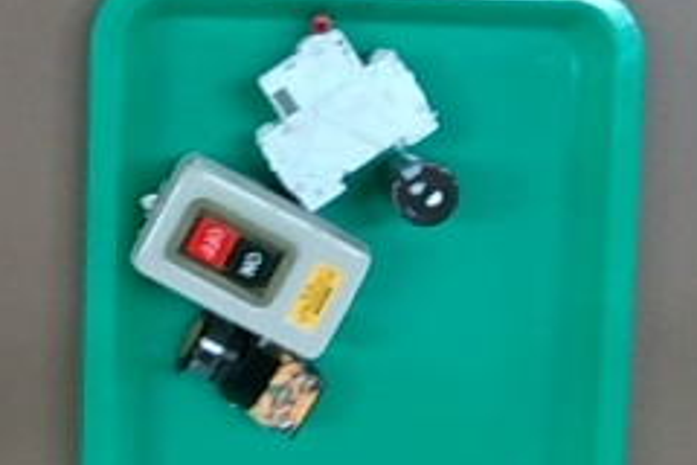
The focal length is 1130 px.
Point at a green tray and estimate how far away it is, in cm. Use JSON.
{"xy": [474, 367], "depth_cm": 56.5}
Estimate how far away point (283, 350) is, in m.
0.537
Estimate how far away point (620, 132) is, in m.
0.542
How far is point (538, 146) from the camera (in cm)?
56.0
